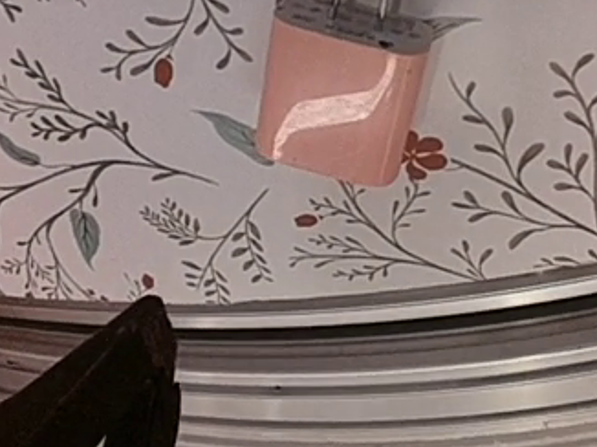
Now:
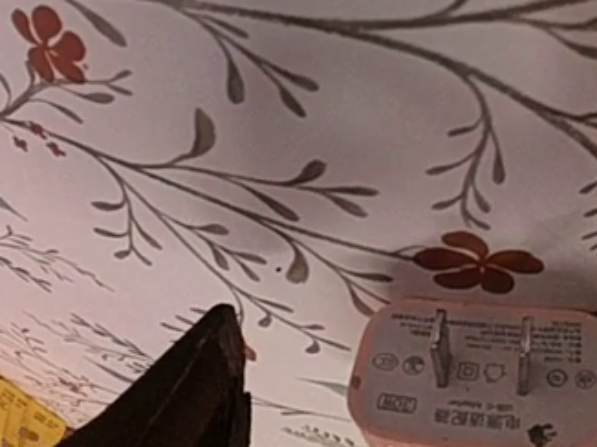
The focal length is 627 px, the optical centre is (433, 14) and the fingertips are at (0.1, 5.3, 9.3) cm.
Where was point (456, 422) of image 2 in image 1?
[337, 30]
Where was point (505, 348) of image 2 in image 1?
[369, 15]
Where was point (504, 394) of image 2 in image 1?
[366, 28]
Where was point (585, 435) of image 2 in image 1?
[412, 50]
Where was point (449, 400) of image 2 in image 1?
[334, 23]
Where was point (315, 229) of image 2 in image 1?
out of view
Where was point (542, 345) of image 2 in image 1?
[391, 21]
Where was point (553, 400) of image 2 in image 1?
[394, 36]
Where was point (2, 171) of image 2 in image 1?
out of view
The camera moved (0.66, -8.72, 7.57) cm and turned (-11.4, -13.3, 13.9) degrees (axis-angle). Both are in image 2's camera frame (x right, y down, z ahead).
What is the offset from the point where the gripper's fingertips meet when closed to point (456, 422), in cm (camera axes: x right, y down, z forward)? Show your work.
Match in image 1: (337, 30)
Lens distortion: too large to triangulate
Estimated depth ~ 8.1 cm
Right of the camera ~ 0.4 cm
Down from the camera ~ 6.1 cm
Offset = (right, down, depth) - fingertips = (0.4, 6.1, 8.1) - (0.1, 5.3, 9.3) = (0.3, 0.8, -1.2) cm
Between the fingers? yes
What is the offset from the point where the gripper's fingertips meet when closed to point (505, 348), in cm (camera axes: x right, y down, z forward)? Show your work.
Match in image 1: (369, 15)
Lens distortion: too large to triangulate
Estimated depth ~ 9.1 cm
Right of the camera ~ 1.2 cm
Down from the camera ~ 5.4 cm
Offset = (right, down, depth) - fingertips = (1.2, 5.4, 9.1) - (0.1, 5.3, 9.3) = (1.1, 0.1, -0.2) cm
Between the fingers? yes
